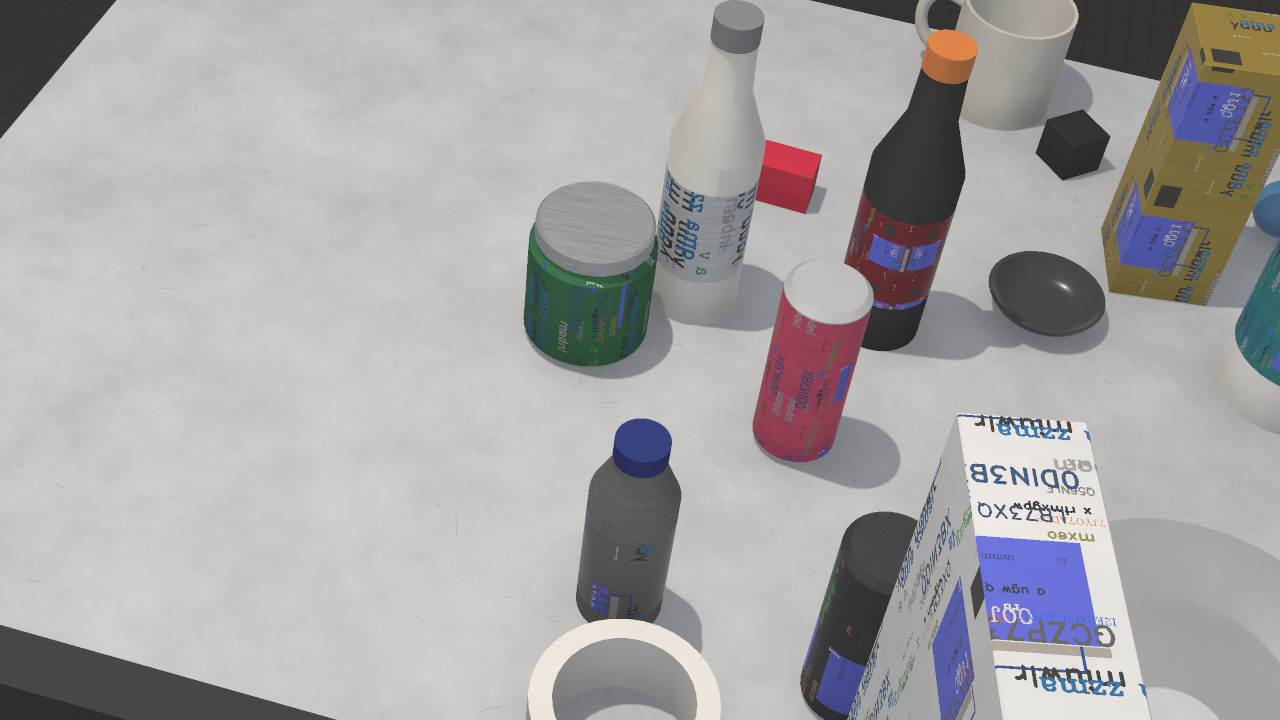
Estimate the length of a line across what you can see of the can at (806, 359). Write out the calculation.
Physical size: about 5.2 cm
Endpoints: (769, 350), (853, 371)
Size in the image = sqrt((853 - 769)^2 + (371 - 350)^2) = 87 px
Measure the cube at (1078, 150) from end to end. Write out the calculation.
Physical size: about 5.7 cm
Endpoints: (1047, 119), (1097, 169)
Size in the image = sqrt((1097 - 1047)^2 + (169 - 119)^2) = 71 px
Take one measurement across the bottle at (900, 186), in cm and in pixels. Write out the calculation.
Physical size: about 5.8 cm
Endpoints: (866, 176), (956, 203)
Size in the image = sqrt((956 - 866)^2 + (203 - 176)^2) = 94 px
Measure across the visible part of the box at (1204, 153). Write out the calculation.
Physical size: about 21.1 cm
Endpoints: (1147, 297), (1261, 13)
Size in the image = sqrt((1261 - 1147)^2 + (297 - 13)^2) = 306 px
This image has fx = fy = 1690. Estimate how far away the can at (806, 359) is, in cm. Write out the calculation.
Depth = focal length * physical size / size in the image = 1690 * 5.2 / 87 = 101.0 cm
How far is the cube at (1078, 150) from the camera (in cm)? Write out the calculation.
Depth = focal length * physical size / size in the image = 1690 * 5.7 / 71 = 135.7 cm
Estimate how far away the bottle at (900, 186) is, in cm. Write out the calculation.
Depth = focal length * physical size / size in the image = 1690 * 5.8 / 94 = 104.3 cm
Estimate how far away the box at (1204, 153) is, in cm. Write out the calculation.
Depth = focal length * physical size / size in the image = 1690 * 21.1 / 306 = 116.5 cm
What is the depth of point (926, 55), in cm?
99.4
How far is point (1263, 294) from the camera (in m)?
1.09
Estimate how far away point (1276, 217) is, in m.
1.24
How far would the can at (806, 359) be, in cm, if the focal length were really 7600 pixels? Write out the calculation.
Depth = focal length * physical size / size in the image = 7600 * 5.2 / 87 = 454.3 cm
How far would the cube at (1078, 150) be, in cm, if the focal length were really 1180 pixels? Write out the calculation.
Depth = focal length * physical size / size in the image = 1180 * 5.7 / 71 = 94.7 cm
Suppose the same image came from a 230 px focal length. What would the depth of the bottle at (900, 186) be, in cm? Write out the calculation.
Depth = focal length * physical size / size in the image = 230 * 5.8 / 94 = 14.2 cm
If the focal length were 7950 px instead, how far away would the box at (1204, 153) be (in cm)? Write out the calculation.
Depth = focal length * physical size / size in the image = 7950 * 21.1 / 306 = 548.2 cm
